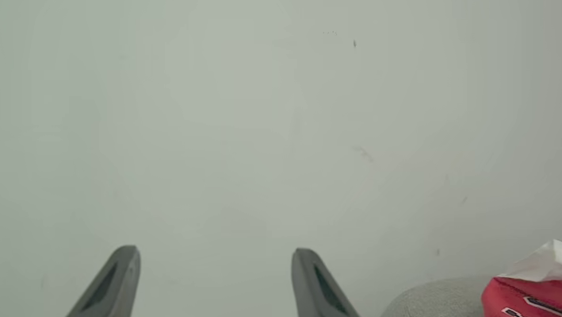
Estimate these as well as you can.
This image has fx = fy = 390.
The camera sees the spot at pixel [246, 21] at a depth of 608 millimeters.
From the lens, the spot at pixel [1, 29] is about 603 millimeters away.
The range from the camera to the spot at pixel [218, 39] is 612 millimeters.
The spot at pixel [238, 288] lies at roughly 702 millimeters from the camera.
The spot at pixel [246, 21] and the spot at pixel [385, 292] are 512 millimeters apart.
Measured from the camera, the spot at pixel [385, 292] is 701 millimeters away.
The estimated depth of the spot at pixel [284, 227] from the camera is 676 millimeters.
